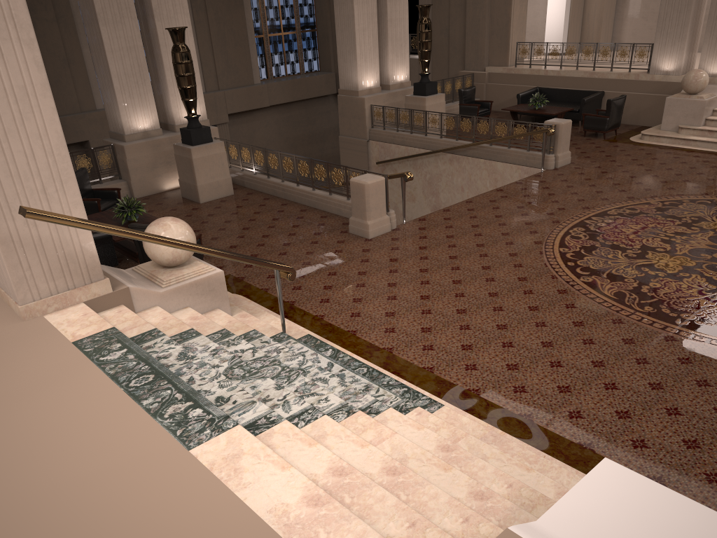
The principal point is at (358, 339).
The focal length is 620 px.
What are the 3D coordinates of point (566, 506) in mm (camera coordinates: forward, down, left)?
(3095, 837, -1042)

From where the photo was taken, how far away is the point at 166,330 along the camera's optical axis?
5272 mm

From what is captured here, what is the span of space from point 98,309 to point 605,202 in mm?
7780

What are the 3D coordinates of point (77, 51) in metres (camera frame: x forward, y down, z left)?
(16.33, -7.63, 7.44)

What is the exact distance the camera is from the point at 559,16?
19093 millimetres

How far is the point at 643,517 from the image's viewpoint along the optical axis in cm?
301

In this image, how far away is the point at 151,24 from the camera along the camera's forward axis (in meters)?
11.2

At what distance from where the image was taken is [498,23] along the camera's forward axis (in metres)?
16.6

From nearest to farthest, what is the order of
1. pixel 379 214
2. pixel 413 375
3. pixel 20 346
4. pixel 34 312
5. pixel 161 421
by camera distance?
pixel 161 421
pixel 20 346
pixel 34 312
pixel 413 375
pixel 379 214

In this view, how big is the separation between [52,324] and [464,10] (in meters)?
16.2

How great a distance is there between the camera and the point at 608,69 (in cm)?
1526

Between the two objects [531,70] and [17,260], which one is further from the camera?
[531,70]

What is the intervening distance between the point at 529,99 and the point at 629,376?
11.1 metres

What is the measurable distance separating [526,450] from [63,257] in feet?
13.0

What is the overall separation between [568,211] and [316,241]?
12.8ft

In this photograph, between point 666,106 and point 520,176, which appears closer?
point 520,176

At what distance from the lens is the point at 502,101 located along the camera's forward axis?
668 inches

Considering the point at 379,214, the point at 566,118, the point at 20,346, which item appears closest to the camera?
the point at 20,346

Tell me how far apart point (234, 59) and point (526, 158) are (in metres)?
11.6

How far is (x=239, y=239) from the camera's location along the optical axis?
30.2 feet

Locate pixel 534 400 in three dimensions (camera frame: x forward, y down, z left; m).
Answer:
(5.27, 0.52, -1.50)

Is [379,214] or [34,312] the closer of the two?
[34,312]

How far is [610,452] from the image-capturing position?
4.63 metres
